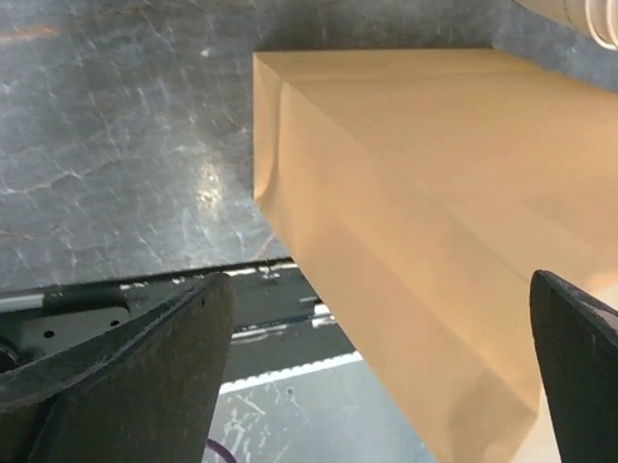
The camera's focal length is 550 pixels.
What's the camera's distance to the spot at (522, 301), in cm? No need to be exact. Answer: About 17 centimetres from the camera.
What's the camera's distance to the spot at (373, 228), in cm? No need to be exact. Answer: About 25 centimetres from the camera.
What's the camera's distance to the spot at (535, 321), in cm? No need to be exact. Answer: About 13 centimetres from the camera.
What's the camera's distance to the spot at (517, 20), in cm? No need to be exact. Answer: About 43 centimetres from the camera.
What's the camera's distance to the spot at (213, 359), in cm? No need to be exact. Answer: About 13 centimetres from the camera.
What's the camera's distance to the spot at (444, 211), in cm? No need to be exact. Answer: About 20 centimetres from the camera.
